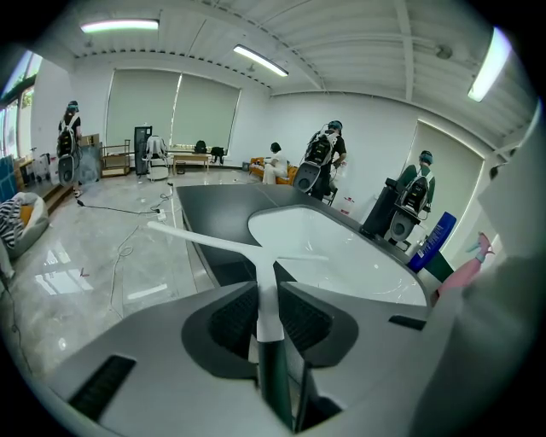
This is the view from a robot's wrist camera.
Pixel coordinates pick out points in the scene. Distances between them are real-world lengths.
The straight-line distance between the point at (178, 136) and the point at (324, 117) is 12.9 feet.
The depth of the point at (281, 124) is 11.6 feet.
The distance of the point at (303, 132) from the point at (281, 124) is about 3.2 feet.
